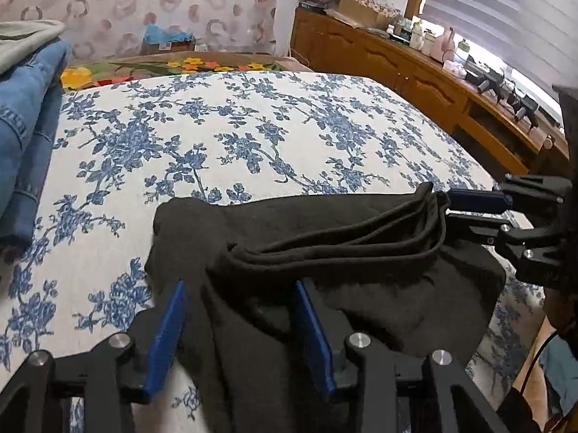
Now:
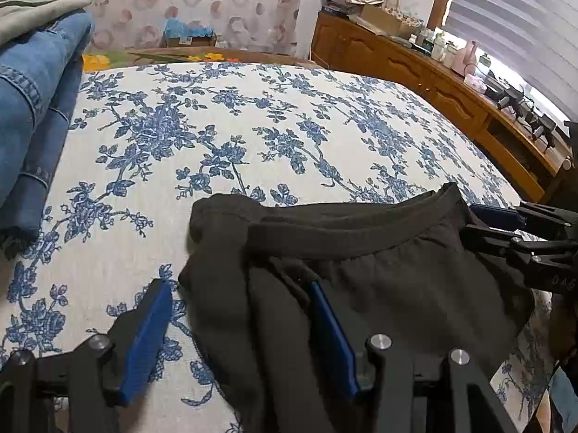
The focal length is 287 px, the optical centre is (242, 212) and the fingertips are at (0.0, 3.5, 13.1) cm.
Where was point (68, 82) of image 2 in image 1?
[49, 107]
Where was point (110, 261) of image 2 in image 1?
[91, 258]
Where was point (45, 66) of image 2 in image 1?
[27, 97]
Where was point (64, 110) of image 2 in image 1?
[48, 133]
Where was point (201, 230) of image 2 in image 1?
[162, 228]
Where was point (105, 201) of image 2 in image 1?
[86, 209]
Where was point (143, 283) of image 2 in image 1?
[117, 274]
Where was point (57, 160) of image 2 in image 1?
[44, 177]
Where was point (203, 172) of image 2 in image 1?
[168, 178]
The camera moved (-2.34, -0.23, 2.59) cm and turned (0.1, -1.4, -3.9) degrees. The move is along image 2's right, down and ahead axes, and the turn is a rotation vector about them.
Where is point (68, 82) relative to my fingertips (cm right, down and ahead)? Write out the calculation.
Match in image 1: (49, 107)
Lens distortion: too large to triangulate
Estimated depth ~ 20.2 cm
Right of the camera ~ -15.5 cm
Down from the camera ~ -11.6 cm
From the fingertips = (right, down, depth) - fingertips = (-15.5, -11.6, 20.2) - (0.0, 3.5, 13.1) = (-15.5, -15.1, 7.1) cm
Is that point where the fingertips would close? no
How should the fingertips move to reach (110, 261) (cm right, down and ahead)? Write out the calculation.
Match in image 1: (91, 258)
Lens distortion: too large to triangulate
Estimated depth ~ 13.1 cm
Right of the camera ~ -6.5 cm
Down from the camera ~ 2.4 cm
From the fingertips = (right, down, depth) - fingertips = (-6.5, 2.4, 13.1) - (0.0, 3.5, 13.1) = (-6.5, -1.1, 0.0) cm
Is that point where the fingertips would close? no
